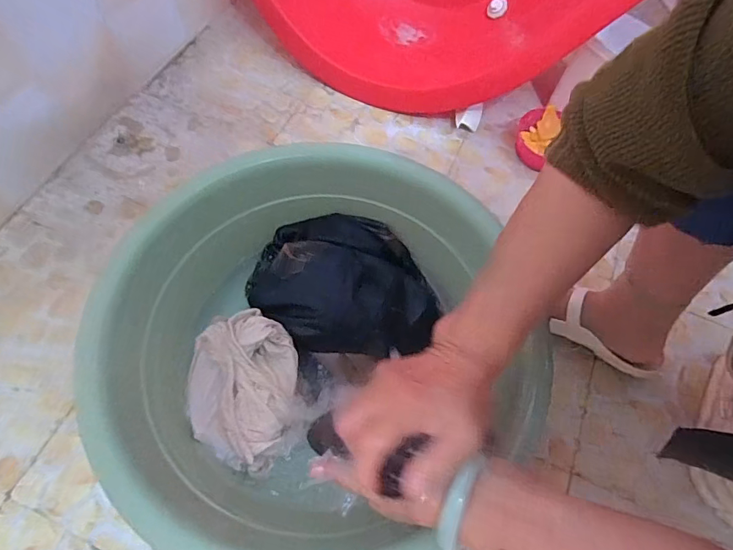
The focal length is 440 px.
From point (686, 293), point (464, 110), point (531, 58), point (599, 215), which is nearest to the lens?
point (599, 215)

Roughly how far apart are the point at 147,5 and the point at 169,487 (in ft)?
2.622

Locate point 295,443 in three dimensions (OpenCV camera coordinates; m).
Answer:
(-0.080, 0.192, 0.497)

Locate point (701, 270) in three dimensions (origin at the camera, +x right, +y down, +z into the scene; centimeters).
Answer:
(36.0, -0.5, 47.1)

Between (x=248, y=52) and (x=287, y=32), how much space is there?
0.326ft

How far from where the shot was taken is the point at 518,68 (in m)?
0.686

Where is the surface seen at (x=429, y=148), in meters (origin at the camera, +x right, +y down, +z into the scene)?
(0.111, -0.222, 0.769)

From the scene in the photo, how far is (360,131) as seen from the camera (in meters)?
0.781

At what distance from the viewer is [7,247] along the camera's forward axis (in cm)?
64.9

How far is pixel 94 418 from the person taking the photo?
0.392 m

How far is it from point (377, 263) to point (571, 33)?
44.3 cm

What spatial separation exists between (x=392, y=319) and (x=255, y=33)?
2.190 ft

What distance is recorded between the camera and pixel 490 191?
73.7cm

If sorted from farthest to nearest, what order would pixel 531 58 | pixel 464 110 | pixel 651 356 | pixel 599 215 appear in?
pixel 464 110, pixel 531 58, pixel 651 356, pixel 599 215

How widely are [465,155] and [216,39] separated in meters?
0.535

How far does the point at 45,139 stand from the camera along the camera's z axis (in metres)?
0.698

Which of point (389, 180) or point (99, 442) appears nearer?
point (99, 442)

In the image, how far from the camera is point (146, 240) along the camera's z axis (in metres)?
0.480

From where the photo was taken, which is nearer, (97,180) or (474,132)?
(97,180)

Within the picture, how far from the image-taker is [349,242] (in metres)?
0.568

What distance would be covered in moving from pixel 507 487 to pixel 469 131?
24.98 inches

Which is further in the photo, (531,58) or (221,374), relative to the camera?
(531,58)

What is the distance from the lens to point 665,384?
23.57 inches
